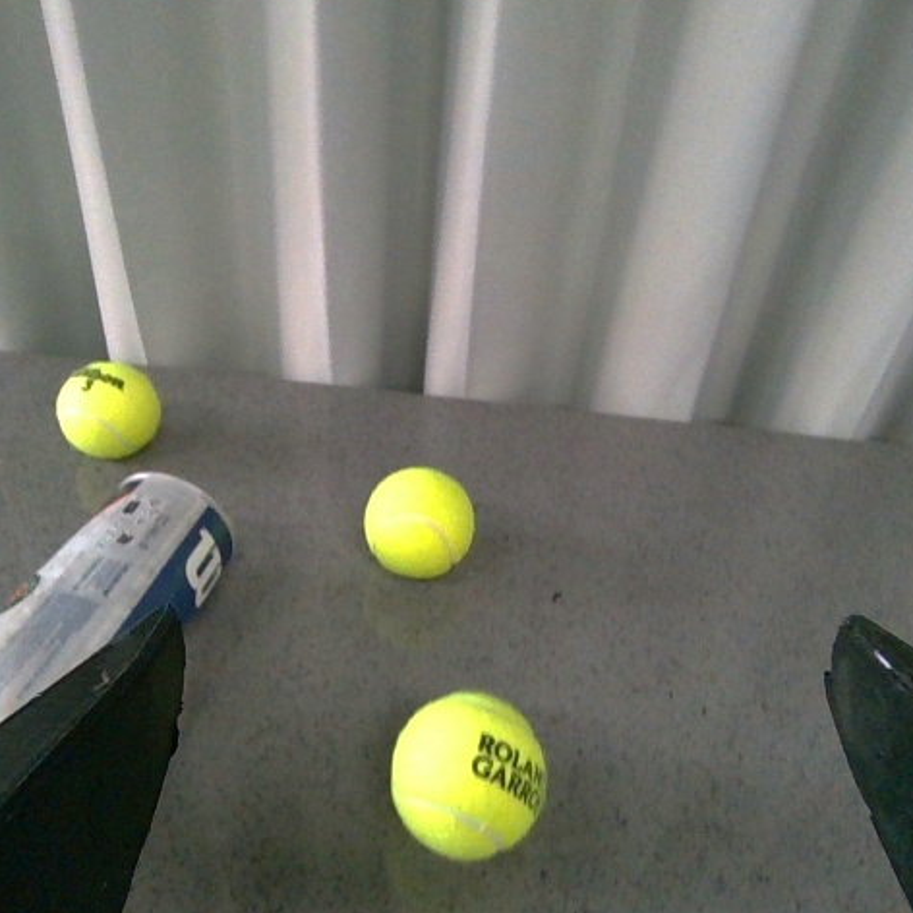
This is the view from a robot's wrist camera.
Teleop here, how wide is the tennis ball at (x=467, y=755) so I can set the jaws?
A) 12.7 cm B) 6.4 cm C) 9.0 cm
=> B) 6.4 cm
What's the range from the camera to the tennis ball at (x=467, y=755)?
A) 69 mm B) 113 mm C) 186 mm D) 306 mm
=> D) 306 mm
